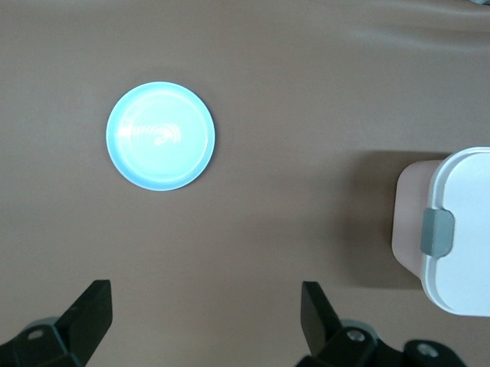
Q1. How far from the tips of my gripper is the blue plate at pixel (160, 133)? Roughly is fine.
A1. roughly 44 cm

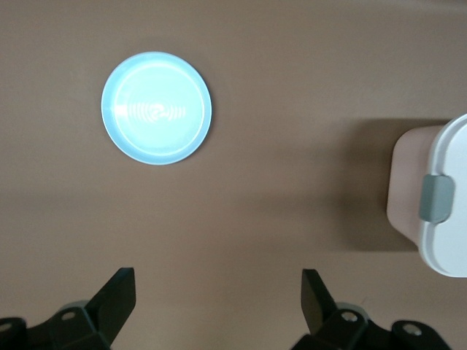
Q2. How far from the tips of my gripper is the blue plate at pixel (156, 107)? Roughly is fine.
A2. roughly 39 cm

